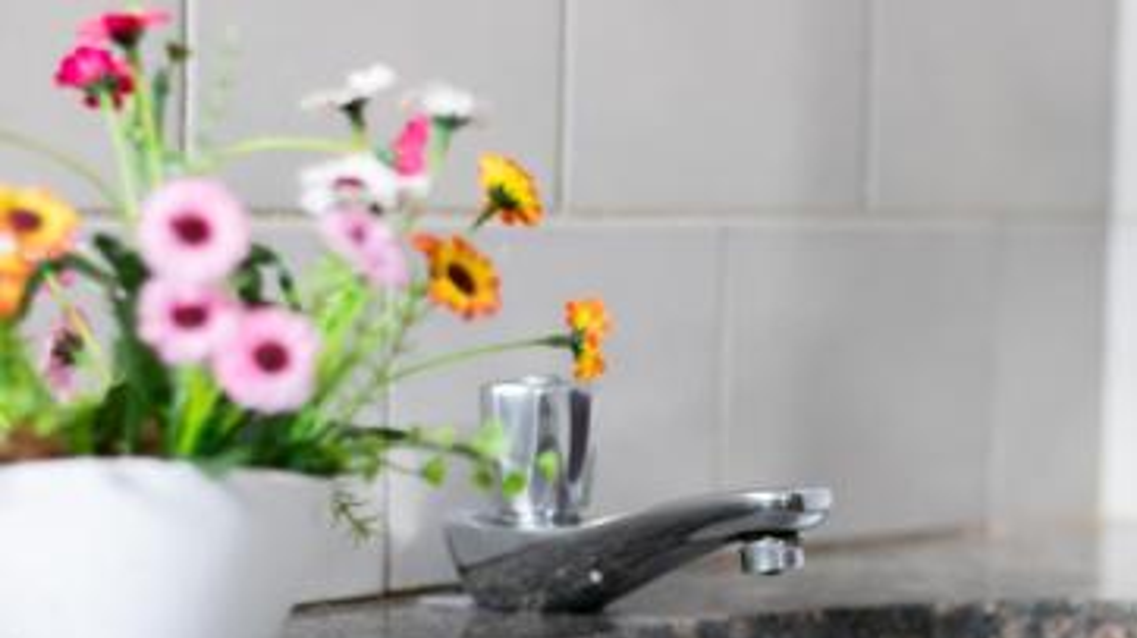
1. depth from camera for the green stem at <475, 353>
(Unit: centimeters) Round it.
About 155 centimeters.
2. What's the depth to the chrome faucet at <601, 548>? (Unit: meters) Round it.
About 1.75 meters.
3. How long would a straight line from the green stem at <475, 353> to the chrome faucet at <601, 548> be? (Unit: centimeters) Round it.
About 21 centimeters.
